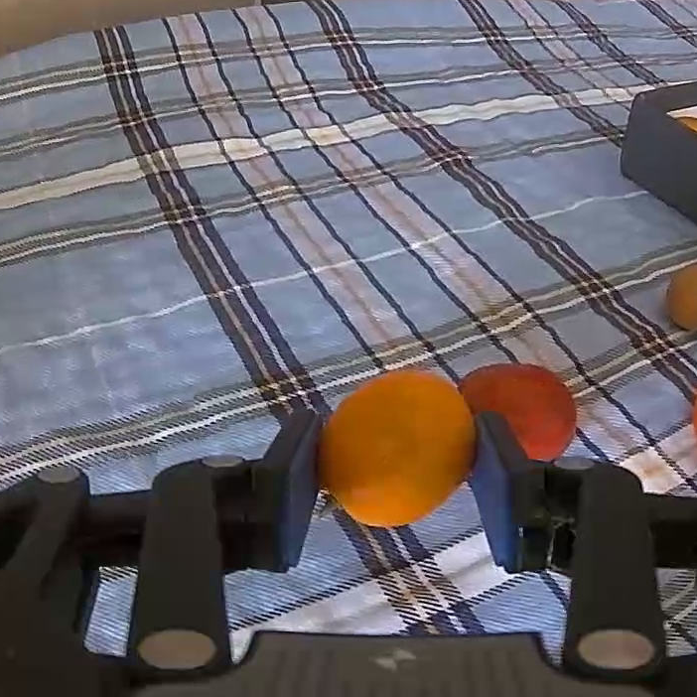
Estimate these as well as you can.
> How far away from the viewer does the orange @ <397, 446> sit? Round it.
Estimated at 13 cm.
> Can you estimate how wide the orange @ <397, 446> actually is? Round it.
That'd be about 3 cm.
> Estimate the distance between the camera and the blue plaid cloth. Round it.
It's about 27 cm away.
